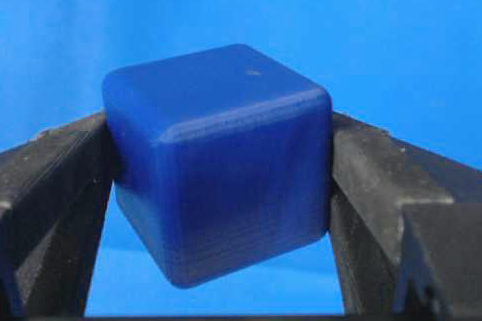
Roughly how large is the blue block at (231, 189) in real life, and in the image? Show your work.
Physical size ≈ 5.1 cm
Opposite edges: (204, 51), (247, 266)
Size in the image = √((247 - 204)² + (266 - 51)²) = 219 px
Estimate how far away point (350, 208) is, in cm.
12.9
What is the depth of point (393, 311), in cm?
10.6
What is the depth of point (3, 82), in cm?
33.0
